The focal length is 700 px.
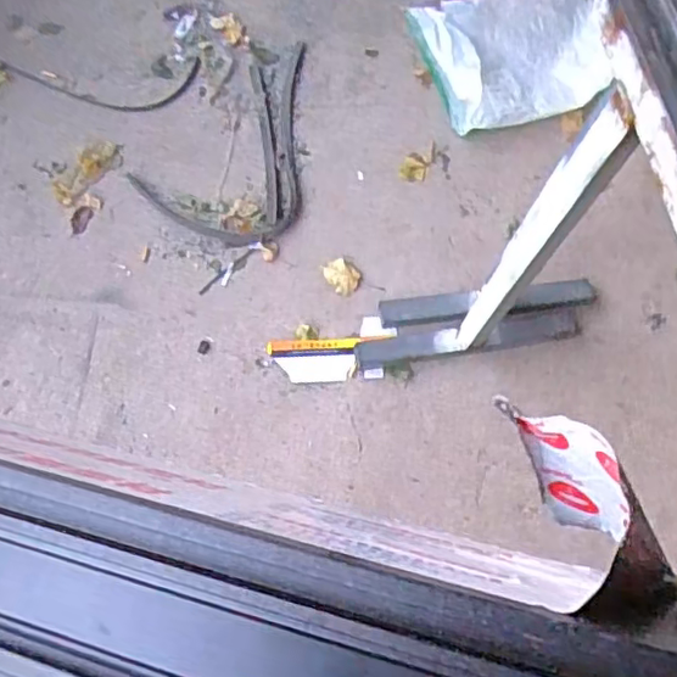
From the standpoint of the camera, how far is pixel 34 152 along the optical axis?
172.6cm

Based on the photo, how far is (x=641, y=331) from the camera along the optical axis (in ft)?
5.321

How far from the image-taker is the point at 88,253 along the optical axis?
162.5cm

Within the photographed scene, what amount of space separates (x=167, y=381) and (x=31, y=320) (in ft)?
1.148

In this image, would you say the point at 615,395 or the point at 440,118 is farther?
the point at 440,118

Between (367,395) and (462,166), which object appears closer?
(367,395)

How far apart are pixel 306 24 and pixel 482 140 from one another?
585 mm

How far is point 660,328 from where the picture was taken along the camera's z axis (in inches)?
63.84

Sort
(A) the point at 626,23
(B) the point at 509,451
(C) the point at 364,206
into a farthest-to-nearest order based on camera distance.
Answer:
(C) the point at 364,206
(B) the point at 509,451
(A) the point at 626,23

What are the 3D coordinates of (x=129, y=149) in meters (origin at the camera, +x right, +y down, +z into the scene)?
(-0.521, -0.473, 1.737)

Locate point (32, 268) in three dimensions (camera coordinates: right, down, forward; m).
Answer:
(-0.711, -0.163, 1.615)

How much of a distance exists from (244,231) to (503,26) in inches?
35.30

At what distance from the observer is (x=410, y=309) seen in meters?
1.594

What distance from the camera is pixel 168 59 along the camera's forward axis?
1.860 metres

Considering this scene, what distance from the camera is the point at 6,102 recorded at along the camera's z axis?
70.28 inches

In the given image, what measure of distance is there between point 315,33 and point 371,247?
671mm

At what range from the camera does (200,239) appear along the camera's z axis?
1657mm

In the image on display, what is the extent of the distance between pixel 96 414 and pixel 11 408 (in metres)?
0.185

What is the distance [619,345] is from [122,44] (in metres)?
1.523

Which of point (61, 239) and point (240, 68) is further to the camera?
point (240, 68)

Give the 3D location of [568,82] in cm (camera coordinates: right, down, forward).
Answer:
(62.2, -69.4, 188.5)

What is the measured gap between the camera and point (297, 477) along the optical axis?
4.794ft

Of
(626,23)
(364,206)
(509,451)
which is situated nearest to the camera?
(626,23)
